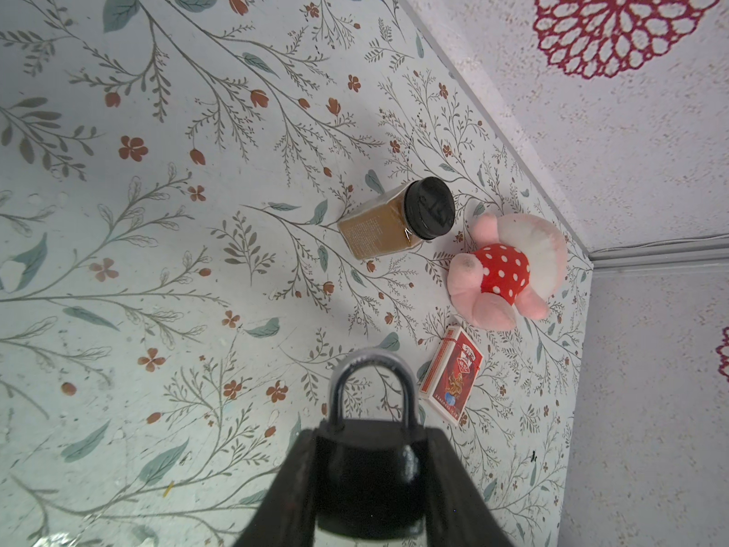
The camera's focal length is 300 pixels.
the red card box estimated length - 9.0cm
